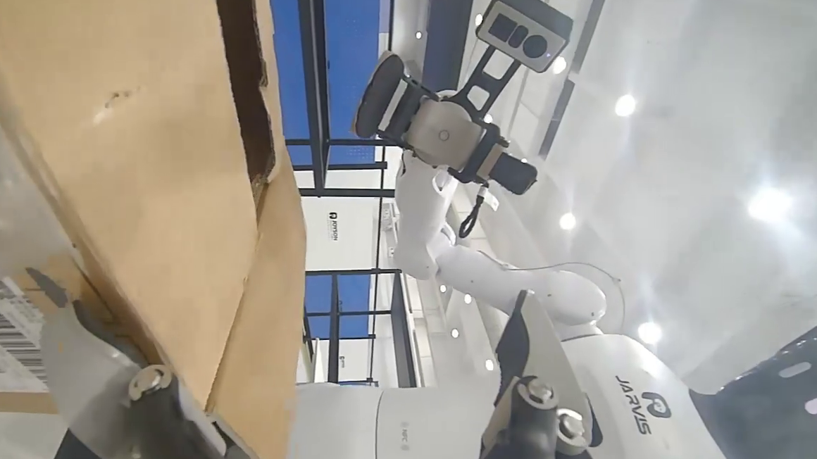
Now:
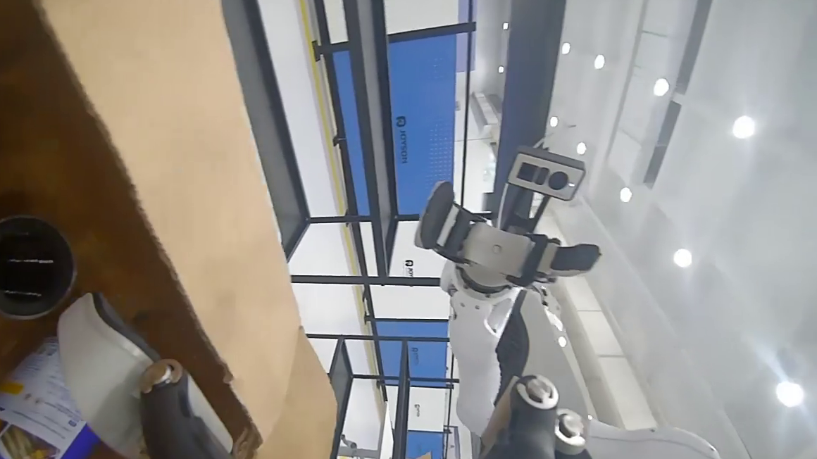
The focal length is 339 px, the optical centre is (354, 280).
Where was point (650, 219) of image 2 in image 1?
[542, 186]
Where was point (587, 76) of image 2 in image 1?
hidden
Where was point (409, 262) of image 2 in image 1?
[333, 214]
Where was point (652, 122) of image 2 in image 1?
[549, 97]
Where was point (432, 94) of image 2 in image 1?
[358, 43]
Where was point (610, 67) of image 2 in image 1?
hidden
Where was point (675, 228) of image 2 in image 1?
[562, 195]
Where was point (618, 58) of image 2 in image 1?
hidden
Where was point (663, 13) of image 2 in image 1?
out of view
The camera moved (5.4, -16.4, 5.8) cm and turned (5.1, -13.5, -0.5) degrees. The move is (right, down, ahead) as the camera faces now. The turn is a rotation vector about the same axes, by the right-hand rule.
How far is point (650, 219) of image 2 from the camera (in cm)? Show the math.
Match in image 1: (542, 186)
Lens distortion: too large to triangulate
Depth ≈ 416.5 cm
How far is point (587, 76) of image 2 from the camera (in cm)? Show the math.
Match in image 1: hidden, so can't triangulate
Depth ≈ 450.0 cm
